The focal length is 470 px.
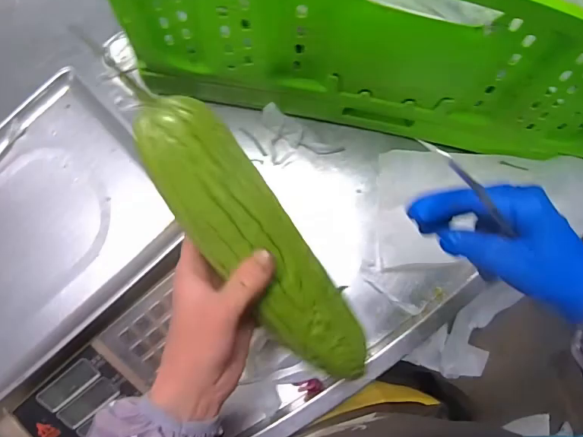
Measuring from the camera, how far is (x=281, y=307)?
299 millimetres

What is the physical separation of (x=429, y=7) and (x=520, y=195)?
8.91 inches

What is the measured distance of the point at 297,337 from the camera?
316mm

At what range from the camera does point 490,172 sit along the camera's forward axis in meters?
0.566

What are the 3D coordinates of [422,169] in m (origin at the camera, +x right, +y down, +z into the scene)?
(0.163, -0.058, 0.564)

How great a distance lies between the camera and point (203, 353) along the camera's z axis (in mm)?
273

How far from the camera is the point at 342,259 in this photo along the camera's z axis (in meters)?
0.540

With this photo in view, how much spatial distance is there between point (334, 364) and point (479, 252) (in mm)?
136

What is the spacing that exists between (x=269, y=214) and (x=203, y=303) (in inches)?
2.64

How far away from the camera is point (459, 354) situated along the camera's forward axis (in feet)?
3.942

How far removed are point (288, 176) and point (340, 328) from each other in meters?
0.262

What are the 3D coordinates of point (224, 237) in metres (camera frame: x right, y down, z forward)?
(-0.038, 0.011, 0.267)

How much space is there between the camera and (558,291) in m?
0.276

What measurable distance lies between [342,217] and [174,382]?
1.049 feet

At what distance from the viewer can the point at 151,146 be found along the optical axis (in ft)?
0.796

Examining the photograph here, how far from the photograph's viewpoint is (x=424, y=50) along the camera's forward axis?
1.385 ft

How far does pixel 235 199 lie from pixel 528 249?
19.1cm

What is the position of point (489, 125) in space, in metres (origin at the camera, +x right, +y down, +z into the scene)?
(0.235, -0.103, 0.509)
